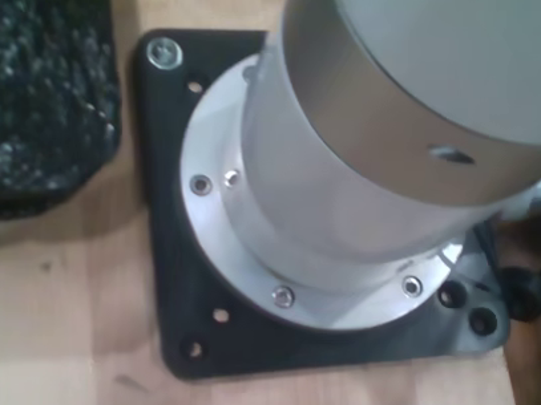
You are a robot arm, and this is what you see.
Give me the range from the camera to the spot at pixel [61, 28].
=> Maybe 23.8 centimeters.
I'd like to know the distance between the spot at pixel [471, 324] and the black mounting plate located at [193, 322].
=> It's about 11.7 centimeters.
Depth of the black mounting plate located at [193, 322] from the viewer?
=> About 30.6 centimeters.
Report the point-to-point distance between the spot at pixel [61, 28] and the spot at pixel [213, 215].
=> My estimate is 9.9 centimeters.
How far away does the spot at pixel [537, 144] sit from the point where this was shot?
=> Its depth is about 18.2 centimeters.
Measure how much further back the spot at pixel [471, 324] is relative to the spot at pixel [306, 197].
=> Just about 8.8 centimeters.
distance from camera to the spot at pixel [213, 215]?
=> About 31.1 centimeters.
